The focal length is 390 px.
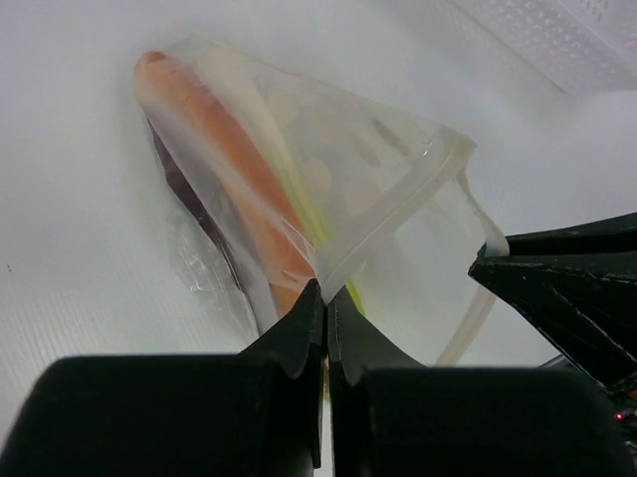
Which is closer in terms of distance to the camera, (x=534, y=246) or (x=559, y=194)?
(x=534, y=246)

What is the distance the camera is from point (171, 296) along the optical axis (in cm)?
31.0

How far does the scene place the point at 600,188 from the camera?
414 millimetres

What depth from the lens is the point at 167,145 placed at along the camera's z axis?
297mm

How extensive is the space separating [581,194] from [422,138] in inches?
7.72

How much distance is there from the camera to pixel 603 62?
0.315 m

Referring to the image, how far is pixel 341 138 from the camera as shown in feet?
1.100

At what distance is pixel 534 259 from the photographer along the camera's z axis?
18.2 cm

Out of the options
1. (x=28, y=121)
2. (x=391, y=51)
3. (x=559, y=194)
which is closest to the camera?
(x=28, y=121)

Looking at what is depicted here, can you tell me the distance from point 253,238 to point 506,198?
0.260 meters

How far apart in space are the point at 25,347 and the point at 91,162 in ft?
0.480

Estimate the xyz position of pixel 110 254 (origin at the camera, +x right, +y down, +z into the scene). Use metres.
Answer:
(-0.165, 0.012, 0.299)

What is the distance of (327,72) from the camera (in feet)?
1.114

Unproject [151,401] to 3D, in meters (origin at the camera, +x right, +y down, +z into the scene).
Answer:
(-0.014, 0.014, 0.032)

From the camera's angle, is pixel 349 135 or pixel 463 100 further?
pixel 463 100

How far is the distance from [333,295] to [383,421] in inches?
3.75

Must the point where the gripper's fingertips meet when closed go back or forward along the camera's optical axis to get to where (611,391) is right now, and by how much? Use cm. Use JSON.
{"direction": "forward", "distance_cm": 2.2}

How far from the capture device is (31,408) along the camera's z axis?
3.2cm

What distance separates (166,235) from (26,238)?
0.323 ft

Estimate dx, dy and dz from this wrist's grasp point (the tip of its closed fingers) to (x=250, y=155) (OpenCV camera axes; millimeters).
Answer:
(-55, -81, 137)

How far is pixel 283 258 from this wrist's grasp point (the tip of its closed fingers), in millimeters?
119

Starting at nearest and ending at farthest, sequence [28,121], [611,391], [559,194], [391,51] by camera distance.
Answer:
1. [611,391]
2. [28,121]
3. [391,51]
4. [559,194]

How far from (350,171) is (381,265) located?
89 mm

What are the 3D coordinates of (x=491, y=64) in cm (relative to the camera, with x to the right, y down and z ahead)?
(16.5, -17.3, 37.9)

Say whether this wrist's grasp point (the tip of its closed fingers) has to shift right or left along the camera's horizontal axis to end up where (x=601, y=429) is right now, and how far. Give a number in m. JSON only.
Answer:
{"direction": "right", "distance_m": 0.021}

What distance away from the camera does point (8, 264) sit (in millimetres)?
283

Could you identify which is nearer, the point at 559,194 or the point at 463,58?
the point at 463,58
